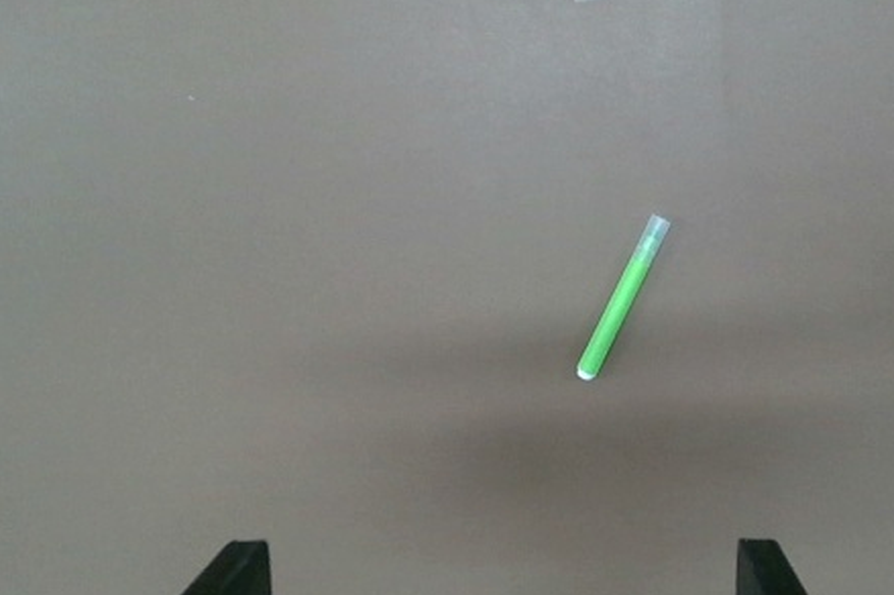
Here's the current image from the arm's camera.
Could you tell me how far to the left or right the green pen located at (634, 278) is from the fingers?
7 centimeters to the right
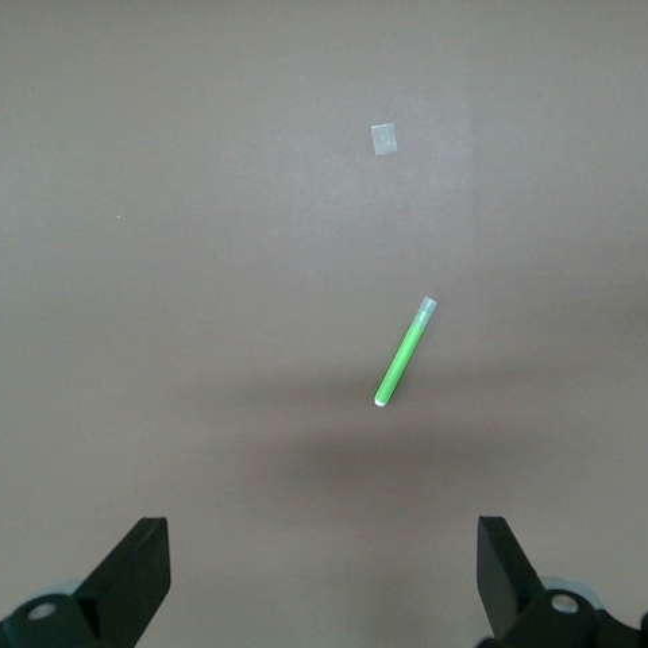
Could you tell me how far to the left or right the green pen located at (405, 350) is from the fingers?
6 centimeters to the right
